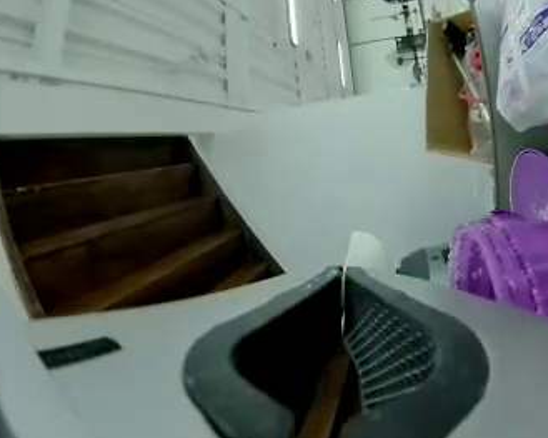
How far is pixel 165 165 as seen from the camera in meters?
1.730

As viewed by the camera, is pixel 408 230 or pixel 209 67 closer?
pixel 408 230

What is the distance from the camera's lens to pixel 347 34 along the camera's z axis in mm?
3771

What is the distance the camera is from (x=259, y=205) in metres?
1.695

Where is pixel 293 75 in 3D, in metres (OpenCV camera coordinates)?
(0.223, -2.194, 3.493)

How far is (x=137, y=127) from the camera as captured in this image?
1324mm

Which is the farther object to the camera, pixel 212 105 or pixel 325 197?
pixel 212 105

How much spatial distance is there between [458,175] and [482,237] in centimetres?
146.5

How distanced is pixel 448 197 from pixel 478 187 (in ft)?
1.159

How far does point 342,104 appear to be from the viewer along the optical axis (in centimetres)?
142.0

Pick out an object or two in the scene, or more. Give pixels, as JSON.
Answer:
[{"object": "thin scoop handle", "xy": [355, 250]}]

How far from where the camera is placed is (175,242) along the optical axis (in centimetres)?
145.4

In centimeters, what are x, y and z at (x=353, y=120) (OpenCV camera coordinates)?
(47.7, -59.6, 140.2)

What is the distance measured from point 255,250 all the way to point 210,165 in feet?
2.168

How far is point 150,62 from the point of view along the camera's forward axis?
1573 mm

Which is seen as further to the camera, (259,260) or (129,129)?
(259,260)

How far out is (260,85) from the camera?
277.6 centimetres

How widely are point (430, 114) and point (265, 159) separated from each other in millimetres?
1101
